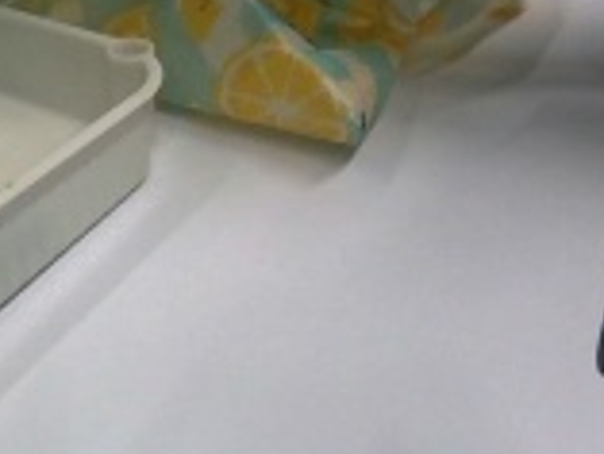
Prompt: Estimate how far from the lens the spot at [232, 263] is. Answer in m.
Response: Its depth is about 0.262 m.

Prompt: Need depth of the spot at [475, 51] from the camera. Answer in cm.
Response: 38.5 cm.

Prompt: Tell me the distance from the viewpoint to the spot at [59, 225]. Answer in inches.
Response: 9.9 in, roughly.

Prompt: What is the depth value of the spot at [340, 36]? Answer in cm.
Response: The camera is 31.8 cm from the spot at [340, 36].

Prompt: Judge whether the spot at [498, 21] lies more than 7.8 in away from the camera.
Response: Yes

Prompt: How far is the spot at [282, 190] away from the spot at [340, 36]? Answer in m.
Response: Just about 0.067 m.

